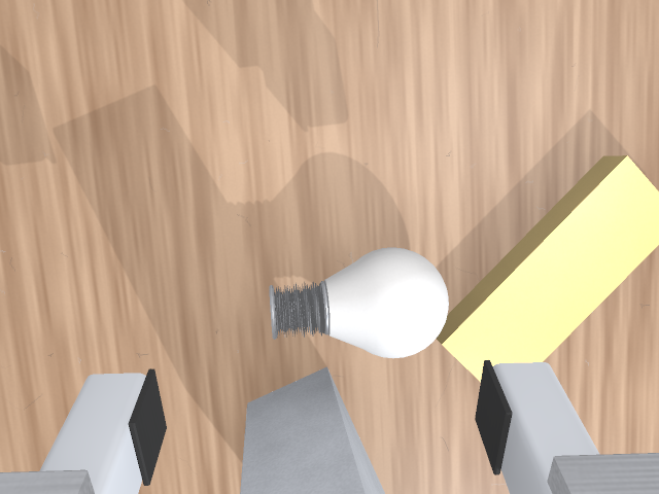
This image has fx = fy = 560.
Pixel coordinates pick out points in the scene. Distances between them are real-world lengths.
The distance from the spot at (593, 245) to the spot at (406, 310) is 7.1 cm.
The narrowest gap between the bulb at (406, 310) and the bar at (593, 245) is 0.7 cm.
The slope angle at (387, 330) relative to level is 23°.
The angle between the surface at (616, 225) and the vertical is 90°.
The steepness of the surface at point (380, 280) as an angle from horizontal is 44°.
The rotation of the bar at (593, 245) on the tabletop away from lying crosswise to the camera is 46°.
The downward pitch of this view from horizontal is 79°.
